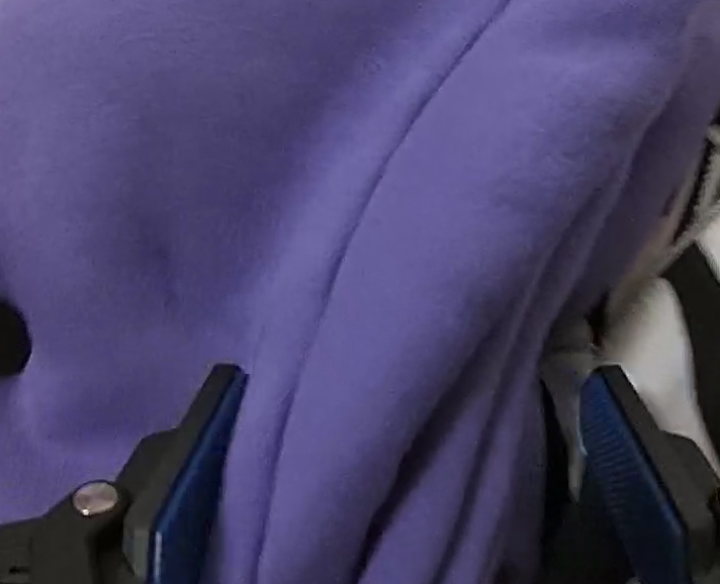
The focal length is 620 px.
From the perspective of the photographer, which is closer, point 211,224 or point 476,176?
point 476,176

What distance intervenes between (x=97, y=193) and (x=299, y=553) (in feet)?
0.269

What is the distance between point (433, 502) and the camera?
9.7 cm

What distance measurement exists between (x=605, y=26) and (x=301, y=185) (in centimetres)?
6.4

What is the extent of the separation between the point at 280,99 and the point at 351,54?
0.65 inches

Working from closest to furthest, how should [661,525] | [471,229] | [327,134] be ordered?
[661,525] < [471,229] < [327,134]

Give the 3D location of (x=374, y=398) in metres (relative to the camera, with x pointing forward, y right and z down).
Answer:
(0.097, 0.002, 0.017)

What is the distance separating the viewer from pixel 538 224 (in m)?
0.094

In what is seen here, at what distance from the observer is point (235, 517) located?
0.313 ft

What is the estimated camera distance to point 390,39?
0.113 m

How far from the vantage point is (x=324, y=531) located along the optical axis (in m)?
0.093

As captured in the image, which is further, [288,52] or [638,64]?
[288,52]

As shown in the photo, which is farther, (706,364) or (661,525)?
(706,364)

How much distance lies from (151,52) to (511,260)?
0.268 ft

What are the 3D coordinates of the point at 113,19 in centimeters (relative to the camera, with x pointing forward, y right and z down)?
(11.9, -5.5, -5.8)

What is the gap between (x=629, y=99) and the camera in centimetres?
9.2

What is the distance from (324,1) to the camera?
4.47 inches

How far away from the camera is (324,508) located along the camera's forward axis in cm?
9.4

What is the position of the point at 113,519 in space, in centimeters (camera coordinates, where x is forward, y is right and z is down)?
(7.8, -3.5, 3.3)

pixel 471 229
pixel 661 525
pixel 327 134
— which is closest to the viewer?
pixel 661 525

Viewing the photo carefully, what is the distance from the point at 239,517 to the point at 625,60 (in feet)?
0.328

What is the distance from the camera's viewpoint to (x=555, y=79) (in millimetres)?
95

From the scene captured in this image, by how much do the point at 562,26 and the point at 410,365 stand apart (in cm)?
6.4
